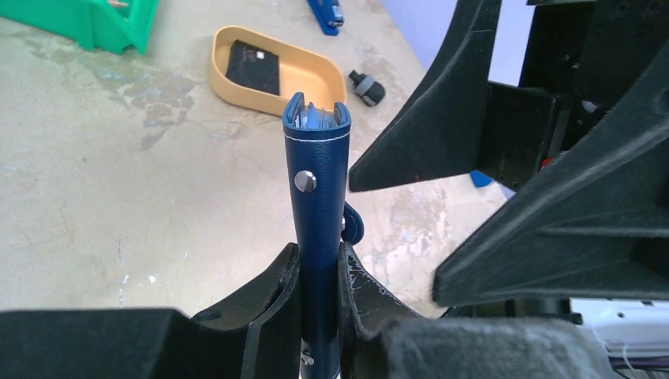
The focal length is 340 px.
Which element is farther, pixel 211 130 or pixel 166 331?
pixel 211 130

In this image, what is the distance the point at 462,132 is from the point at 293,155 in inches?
4.54

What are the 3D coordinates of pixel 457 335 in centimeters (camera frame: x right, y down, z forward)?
(1.1, 1.3, 3.1)

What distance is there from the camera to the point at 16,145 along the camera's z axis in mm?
308

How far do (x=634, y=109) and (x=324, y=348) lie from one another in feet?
0.397

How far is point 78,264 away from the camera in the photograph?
29.9 centimetres

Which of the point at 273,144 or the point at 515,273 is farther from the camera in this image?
the point at 273,144

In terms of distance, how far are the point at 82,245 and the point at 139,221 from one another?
5.0 centimetres

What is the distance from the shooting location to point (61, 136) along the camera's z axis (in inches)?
12.95

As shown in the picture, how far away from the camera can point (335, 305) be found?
0.392 ft

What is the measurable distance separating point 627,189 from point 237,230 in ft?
1.152

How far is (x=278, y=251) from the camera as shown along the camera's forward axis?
15.75 inches

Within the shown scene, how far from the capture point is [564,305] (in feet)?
1.319

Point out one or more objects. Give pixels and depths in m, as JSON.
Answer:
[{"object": "card holder", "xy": [319, 181], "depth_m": 0.099}, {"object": "desk", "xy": [118, 198], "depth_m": 0.334}]

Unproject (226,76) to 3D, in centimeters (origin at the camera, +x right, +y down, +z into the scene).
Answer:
(-14.4, -14.8, 42.9)

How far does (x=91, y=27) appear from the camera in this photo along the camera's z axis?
1.145 feet

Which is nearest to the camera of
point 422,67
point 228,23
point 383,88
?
point 228,23

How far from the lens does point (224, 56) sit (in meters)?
0.446
